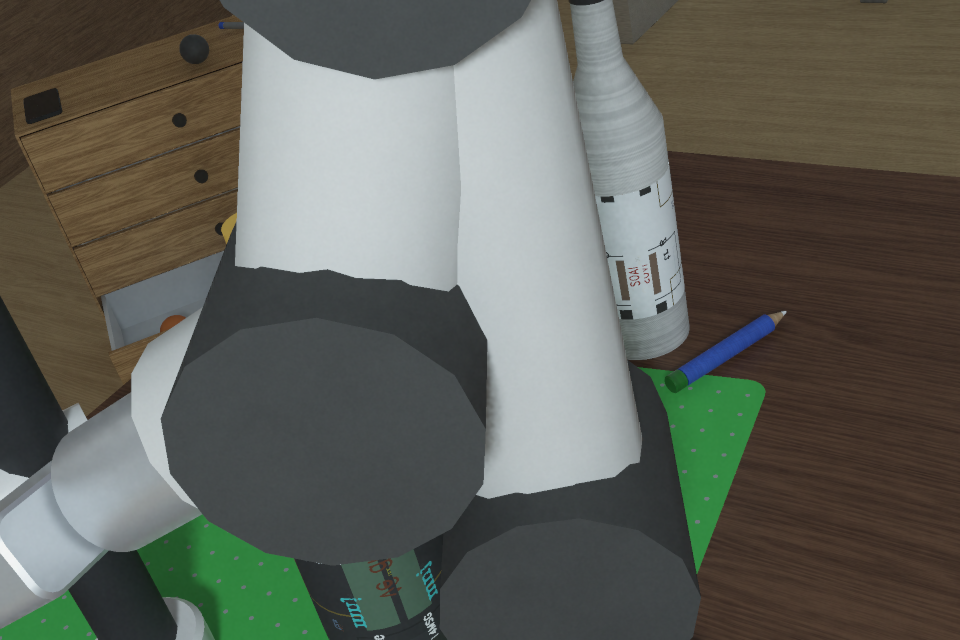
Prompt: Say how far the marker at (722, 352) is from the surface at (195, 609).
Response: 0.423m

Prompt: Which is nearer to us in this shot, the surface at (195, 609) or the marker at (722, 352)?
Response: The surface at (195, 609)

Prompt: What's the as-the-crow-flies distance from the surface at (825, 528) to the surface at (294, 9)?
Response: 0.537m

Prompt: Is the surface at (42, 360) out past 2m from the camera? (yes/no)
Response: Yes

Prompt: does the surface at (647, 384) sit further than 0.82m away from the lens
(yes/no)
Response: No

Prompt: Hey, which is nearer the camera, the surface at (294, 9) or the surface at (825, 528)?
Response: The surface at (294, 9)

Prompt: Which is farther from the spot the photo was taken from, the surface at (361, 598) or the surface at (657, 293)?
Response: The surface at (657, 293)

